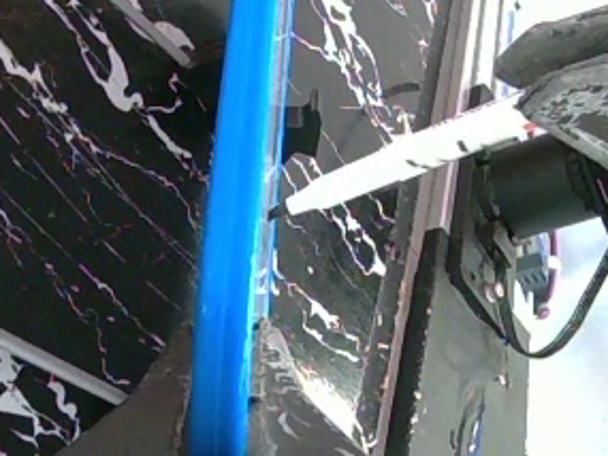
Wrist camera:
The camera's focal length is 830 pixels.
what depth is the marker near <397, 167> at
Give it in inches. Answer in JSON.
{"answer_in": 8.5}

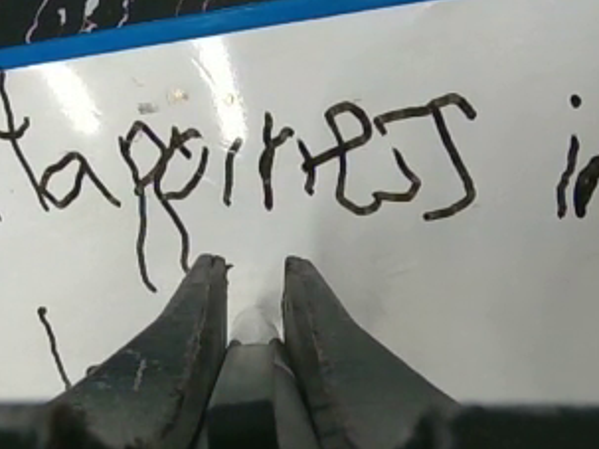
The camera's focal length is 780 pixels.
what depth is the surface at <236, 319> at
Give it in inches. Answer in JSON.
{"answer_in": 8.8}

